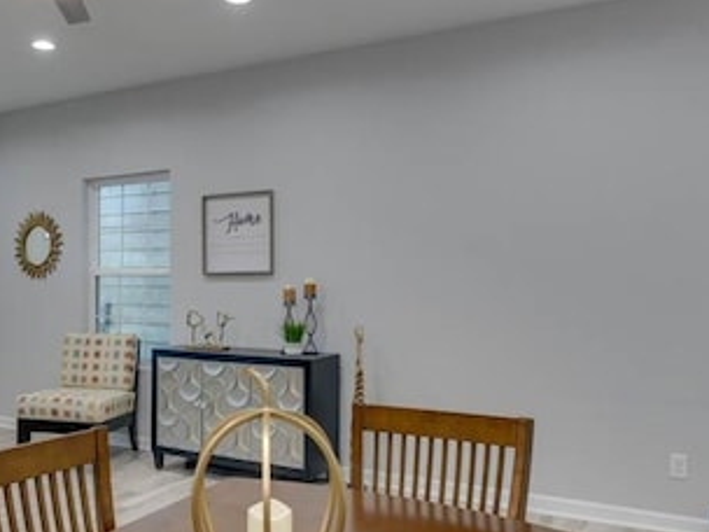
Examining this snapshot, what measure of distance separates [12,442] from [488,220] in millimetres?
3779

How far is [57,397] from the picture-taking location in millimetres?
4547

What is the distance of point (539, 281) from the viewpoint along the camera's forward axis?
4.03 metres

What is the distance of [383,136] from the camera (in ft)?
14.5

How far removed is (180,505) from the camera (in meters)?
1.53

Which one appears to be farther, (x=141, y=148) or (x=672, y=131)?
(x=141, y=148)

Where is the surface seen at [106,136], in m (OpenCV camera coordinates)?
(-1.90, -0.98, 5.30)

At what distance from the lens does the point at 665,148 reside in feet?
12.5

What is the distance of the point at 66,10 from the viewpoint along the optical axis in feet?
9.41

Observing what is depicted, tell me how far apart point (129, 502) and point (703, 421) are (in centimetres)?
294

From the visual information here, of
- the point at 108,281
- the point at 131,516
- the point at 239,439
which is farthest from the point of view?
the point at 108,281

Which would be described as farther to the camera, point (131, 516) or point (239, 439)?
point (239, 439)

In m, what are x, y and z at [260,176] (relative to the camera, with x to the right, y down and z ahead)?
(-0.65, -0.59, 4.75)

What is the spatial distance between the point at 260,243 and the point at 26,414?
1944mm

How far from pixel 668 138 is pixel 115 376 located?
12.2ft

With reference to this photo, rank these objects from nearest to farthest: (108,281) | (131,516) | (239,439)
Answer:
(131,516), (239,439), (108,281)

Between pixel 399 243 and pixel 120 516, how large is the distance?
2188mm

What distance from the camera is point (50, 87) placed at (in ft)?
16.7

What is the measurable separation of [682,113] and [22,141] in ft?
15.4

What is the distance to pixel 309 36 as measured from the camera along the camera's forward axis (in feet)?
14.0

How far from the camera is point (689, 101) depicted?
12.4 feet

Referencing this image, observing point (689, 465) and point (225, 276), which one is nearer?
point (689, 465)

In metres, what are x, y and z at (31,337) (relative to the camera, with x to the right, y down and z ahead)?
(-2.66, 0.58, 5.59)
